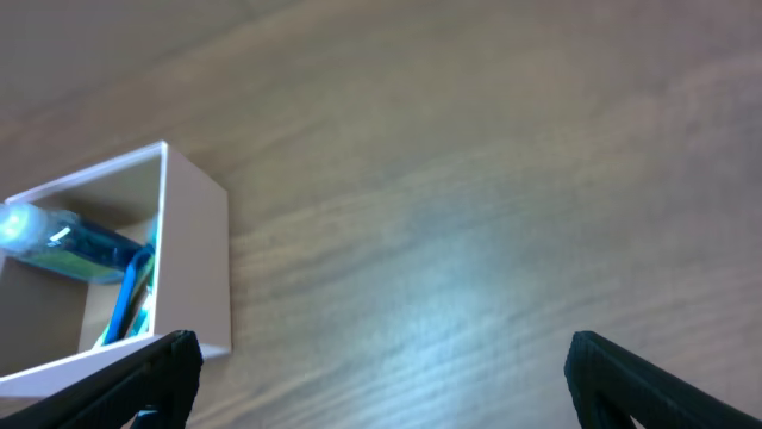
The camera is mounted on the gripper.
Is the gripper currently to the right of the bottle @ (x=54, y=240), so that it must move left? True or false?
true
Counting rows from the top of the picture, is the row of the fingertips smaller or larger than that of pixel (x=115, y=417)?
smaller
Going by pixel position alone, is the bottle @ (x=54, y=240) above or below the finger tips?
above
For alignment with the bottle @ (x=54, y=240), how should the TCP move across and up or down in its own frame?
30.2 cm to the left; 9.9 cm down
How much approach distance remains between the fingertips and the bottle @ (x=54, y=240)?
approximately 23.8 cm
